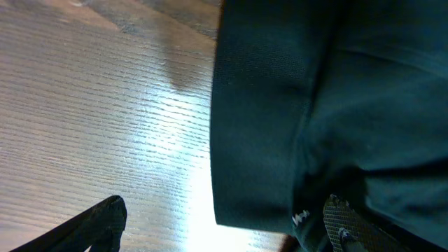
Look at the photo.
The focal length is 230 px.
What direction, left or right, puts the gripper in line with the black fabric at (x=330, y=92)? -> right
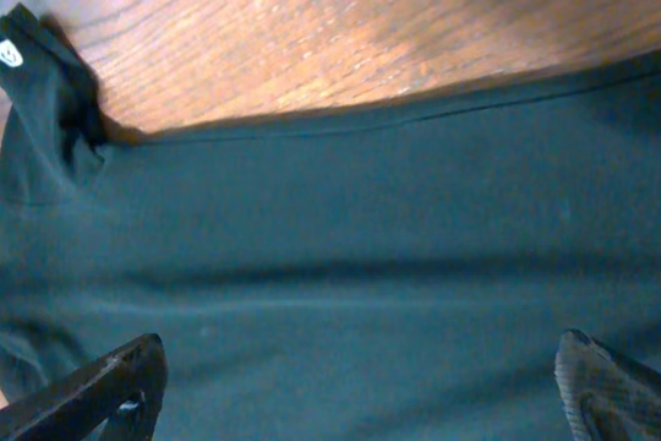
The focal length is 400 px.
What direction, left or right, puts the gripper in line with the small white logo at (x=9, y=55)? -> left
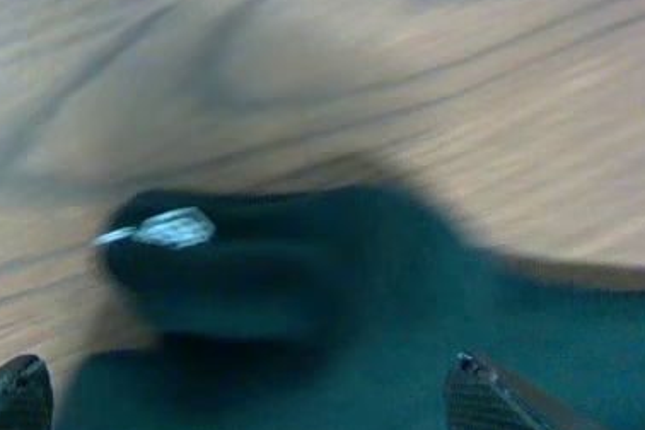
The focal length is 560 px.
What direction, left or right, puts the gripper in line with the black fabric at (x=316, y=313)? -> right
